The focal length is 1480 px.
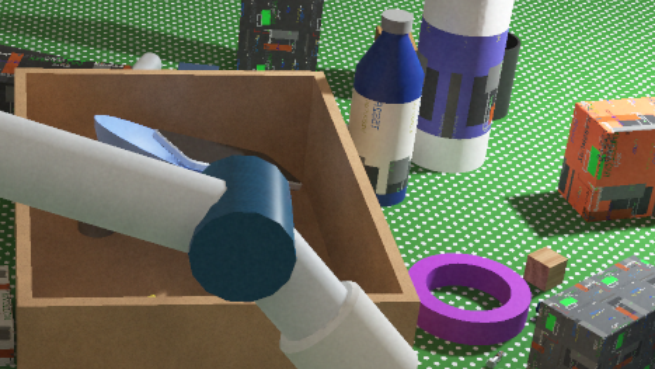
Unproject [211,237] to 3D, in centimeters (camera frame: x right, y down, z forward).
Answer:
(-6.4, 2.9, 81.6)

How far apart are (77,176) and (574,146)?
80.8 cm

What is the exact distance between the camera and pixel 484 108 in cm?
153.4

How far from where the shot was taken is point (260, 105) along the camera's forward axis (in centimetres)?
145.4

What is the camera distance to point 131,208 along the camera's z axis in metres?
0.809

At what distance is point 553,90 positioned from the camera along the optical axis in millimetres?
1764

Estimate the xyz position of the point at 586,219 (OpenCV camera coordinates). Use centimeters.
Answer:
(25.8, 3.5, 149.7)

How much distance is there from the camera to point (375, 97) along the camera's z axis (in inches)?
56.06

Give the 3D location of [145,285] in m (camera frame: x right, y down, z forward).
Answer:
(-0.162, 0.090, 1.308)

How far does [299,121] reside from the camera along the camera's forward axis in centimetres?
147.1

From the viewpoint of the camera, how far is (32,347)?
107.7 centimetres

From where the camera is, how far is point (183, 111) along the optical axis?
1441mm

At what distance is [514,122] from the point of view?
5.505 feet
